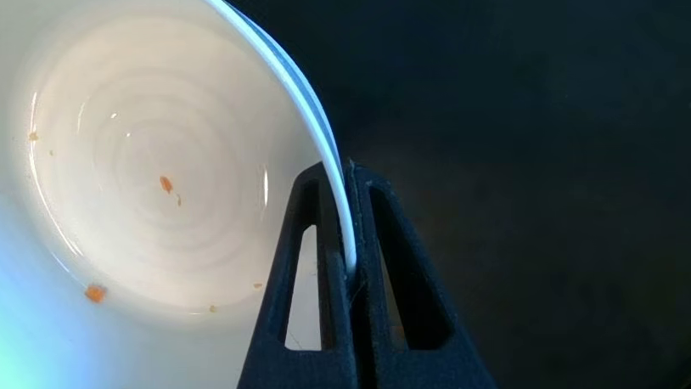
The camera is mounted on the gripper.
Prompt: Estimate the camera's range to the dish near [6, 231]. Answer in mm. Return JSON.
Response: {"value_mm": 161}

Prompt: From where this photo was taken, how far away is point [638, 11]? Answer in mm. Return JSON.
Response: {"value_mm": 180}

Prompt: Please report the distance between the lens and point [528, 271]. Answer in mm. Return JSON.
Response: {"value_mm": 206}

